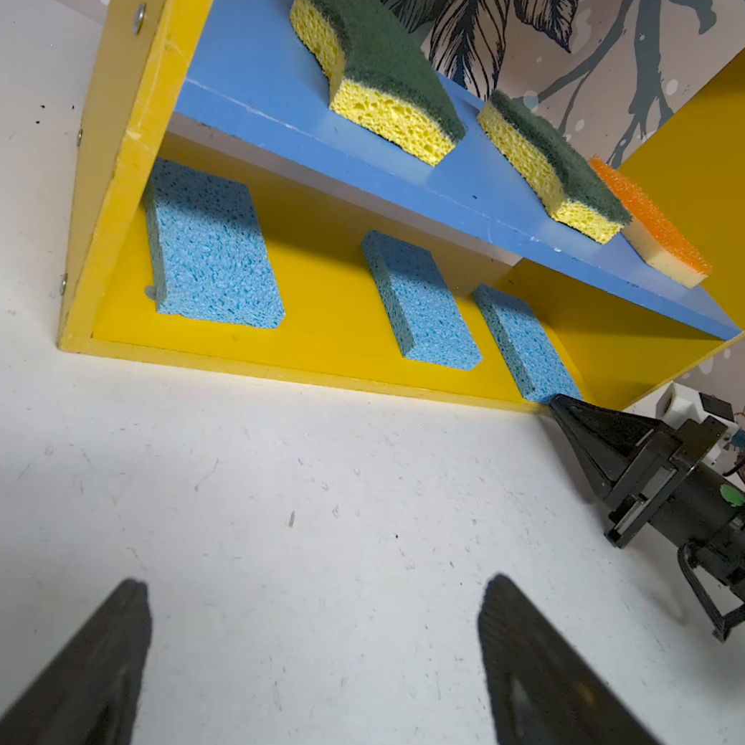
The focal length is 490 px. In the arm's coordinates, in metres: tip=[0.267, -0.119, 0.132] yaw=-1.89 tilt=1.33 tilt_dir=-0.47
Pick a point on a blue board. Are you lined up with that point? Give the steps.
Blue board: at (254, 90)
Where the gripper would land, going straight down: (123, 724)
Gap right in the picture ≈ -0.035 m (as if seen from straight overhead; perspective puts the point's pixel right of the landing spot)
Gap up in the picture ≈ 0.148 m
Picture right, in the arm's axes = (cos(yaw), sin(yaw)) = (cos(-1.89), sin(-1.89)) = (-0.314, -0.949)
Picture up, in the arm's axes = (-sin(yaw), cos(yaw)) = (0.949, -0.314)
Move = gap right * picture right + gap up * picture up = -0.035 * (-0.314, -0.949) + 0.148 * (0.949, -0.314) = (0.151, -0.013) m
Target = tip + move = (0.267, -0.119) + (0.151, -0.013) = (0.418, -0.132) m
Length of the move = sqrt(0.151^2 + (-0.013)^2) = 0.152 m
Lined up (within 0.02 m)? 0.152 >= 0.02, so no
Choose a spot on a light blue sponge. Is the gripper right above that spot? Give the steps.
Light blue sponge: at (211, 267)
Where the gripper would land, going straight down: (123, 724)
Gap right in the picture ≈ -0.011 m (as if seen from straight overhead; perspective puts the point's pixel right of the landing spot)
Gap up in the picture ≈ 0.198 m
Picture right, in the arm's axes = (cos(yaw), sin(yaw)) = (cos(-1.89), sin(-1.89)) = (-0.314, -0.949)
Picture up, in the arm's axes = (-sin(yaw), cos(yaw)) = (0.949, -0.314)
Move = gap right * picture right + gap up * picture up = -0.011 * (-0.314, -0.949) + 0.198 * (0.949, -0.314) = (0.191, -0.052) m
Target = tip + move = (0.267, -0.119) + (0.191, -0.052) = (0.458, -0.171) m
Length of the move = sqrt(0.191^2 + (-0.052)^2) = 0.198 m
Lined up (within 0.02 m)? 0.198 >= 0.02, so no
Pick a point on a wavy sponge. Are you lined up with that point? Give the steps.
Wavy sponge: at (388, 93)
Where the gripper would land, going straight down: (123, 724)
Gap right in the picture ≈ 0.016 m
Gap up in the picture ≈ 0.175 m
Picture right, in the arm's axes = (cos(yaw), sin(yaw)) = (cos(-1.89), sin(-1.89)) = (-0.314, -0.949)
Picture up, in the arm's axes = (-sin(yaw), cos(yaw)) = (0.949, -0.314)
Move = gap right * picture right + gap up * picture up = 0.016 * (-0.314, -0.949) + 0.175 * (0.949, -0.314) = (0.161, -0.070) m
Target = tip + move = (0.267, -0.119) + (0.161, -0.070) = (0.428, -0.189) m
Length of the move = sqrt(0.161^2 + (-0.070)^2) = 0.176 m
Lined up (within 0.02 m)? 0.176 >= 0.02, so no
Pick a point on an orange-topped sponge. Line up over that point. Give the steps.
Orange-topped sponge: at (652, 234)
Where the gripper would land, going straight down: (123, 724)
Gap right in the picture ≈ 0.282 m
Gap up in the picture ≈ 0.276 m
Picture right, in the arm's axes = (cos(yaw), sin(yaw)) = (cos(-1.89), sin(-1.89)) = (-0.314, -0.949)
Picture up, in the arm's axes = (-sin(yaw), cos(yaw)) = (0.949, -0.314)
Move = gap right * picture right + gap up * picture up = 0.282 * (-0.314, -0.949) + 0.276 * (0.949, -0.314) = (0.173, -0.354) m
Target = tip + move = (0.267, -0.119) + (0.173, -0.354) = (0.440, -0.473) m
Length of the move = sqrt(0.173^2 + (-0.354)^2) = 0.394 m
Lined up to begin with (within 0.02 m)? 0.394 >= 0.02, so no
